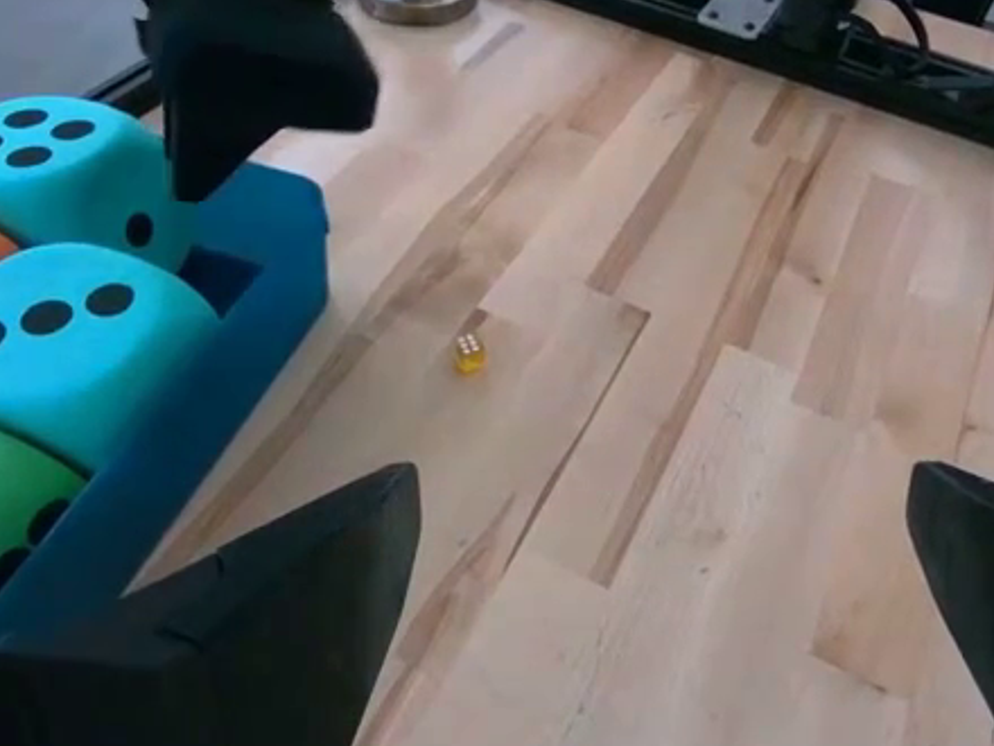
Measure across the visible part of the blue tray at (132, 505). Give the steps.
Physical size ≈ 21.3 cm
Edges: (60, 622), (304, 179)
Size in pixels = sqrt((304 - 60)^2 + (622 - 179)^2) = 506 px
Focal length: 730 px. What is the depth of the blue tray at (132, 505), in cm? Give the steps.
Distance = focal length * physical size / size in pixels = 730 * 21.3 / 506 = 30.7 cm
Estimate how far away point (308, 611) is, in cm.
7.4
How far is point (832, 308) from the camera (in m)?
0.430
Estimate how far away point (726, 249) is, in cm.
45.1
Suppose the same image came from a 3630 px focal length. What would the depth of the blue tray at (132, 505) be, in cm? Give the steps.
Distance = focal length * physical size / size in pixels = 3630 * 21.3 / 506 = 152.8 cm
